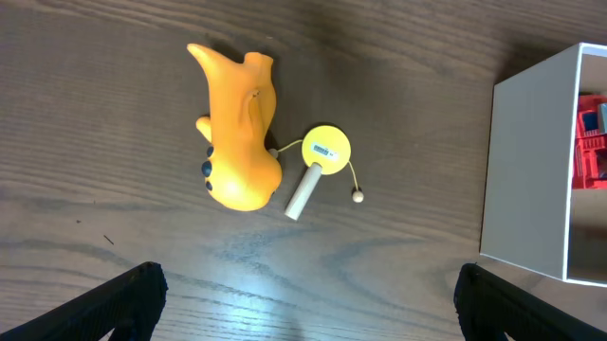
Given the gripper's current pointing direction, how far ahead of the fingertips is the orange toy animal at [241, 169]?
6.1 inches ahead.

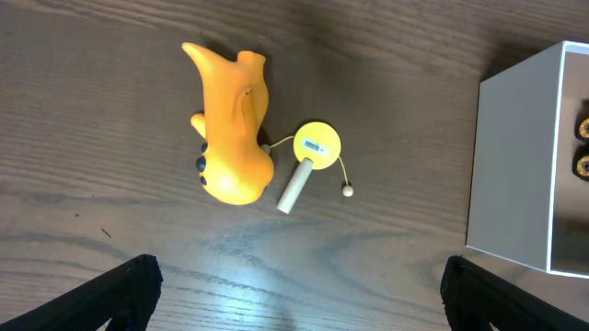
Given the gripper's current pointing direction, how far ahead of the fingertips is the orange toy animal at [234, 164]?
6.1 inches ahead.

